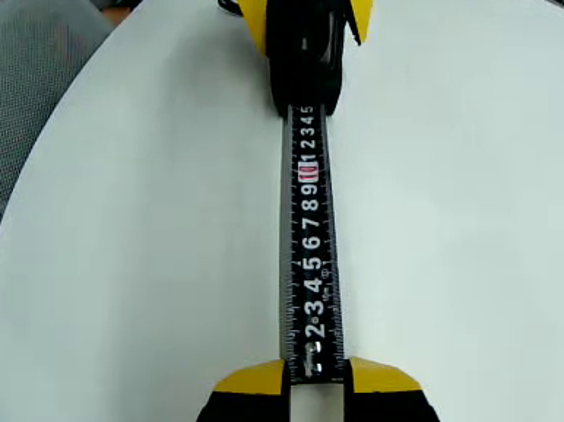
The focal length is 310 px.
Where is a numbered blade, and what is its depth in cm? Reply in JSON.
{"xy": [311, 326], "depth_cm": 12.1}
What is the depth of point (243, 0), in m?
0.157
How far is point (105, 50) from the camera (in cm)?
26.9
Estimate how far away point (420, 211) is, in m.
0.165
